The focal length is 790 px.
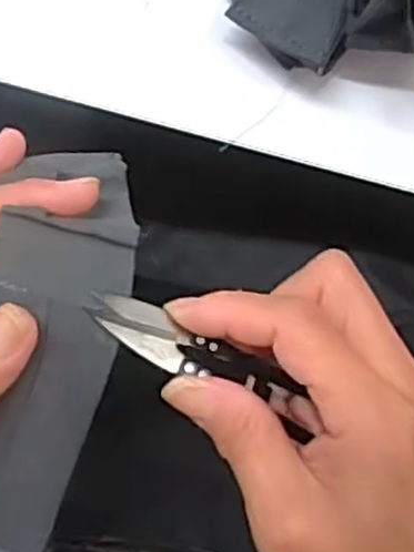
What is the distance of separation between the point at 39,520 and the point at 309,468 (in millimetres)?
84

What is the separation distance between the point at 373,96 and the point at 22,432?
20.8 centimetres

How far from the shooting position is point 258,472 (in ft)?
0.786

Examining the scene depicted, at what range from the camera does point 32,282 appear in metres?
0.240

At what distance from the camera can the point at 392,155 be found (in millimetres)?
358

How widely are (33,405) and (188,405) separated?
0.047 meters

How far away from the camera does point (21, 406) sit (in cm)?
25.1

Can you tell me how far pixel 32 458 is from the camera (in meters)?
0.255

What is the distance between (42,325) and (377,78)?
7.70 inches

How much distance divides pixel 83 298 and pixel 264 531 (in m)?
0.083

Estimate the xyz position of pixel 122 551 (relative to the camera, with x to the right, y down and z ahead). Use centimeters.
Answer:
(-3.2, 10.3, 32.8)

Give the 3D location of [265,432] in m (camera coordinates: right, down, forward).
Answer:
(0.017, 0.044, 0.242)

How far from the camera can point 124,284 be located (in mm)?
253

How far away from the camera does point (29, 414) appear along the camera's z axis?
0.826ft

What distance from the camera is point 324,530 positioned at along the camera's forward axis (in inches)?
9.03

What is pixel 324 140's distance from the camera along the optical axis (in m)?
0.352

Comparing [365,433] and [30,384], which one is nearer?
[365,433]

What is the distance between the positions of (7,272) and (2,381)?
31 millimetres

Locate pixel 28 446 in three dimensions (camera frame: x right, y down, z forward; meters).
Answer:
(-0.054, 0.050, 0.255)
